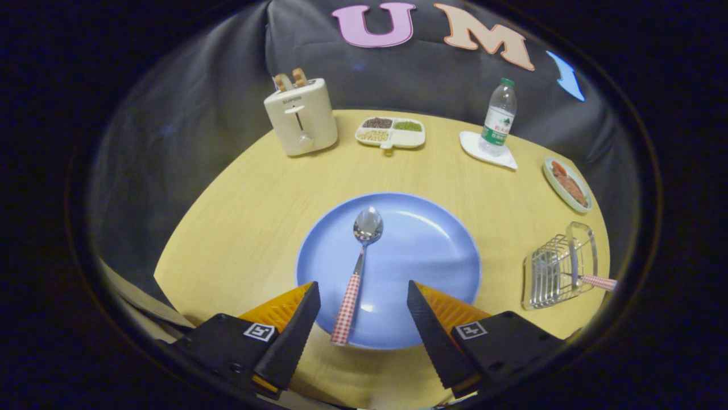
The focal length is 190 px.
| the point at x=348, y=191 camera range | 30.2 cm |
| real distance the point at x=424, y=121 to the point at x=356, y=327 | 56.2 cm |
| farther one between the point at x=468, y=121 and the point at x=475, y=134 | The point at x=468, y=121 |
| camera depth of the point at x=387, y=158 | 35.4 cm |
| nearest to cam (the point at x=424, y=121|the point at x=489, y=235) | The point at x=489, y=235 |
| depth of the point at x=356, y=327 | 15.8 cm |
